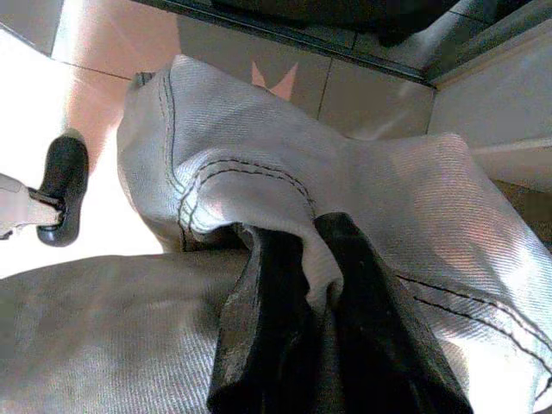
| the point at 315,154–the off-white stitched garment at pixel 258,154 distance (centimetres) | 2.8 |
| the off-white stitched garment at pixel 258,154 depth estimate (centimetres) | 9.9 |
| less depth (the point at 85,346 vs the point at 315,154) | point at 85,346 |
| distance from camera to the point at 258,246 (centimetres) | 6.9 |
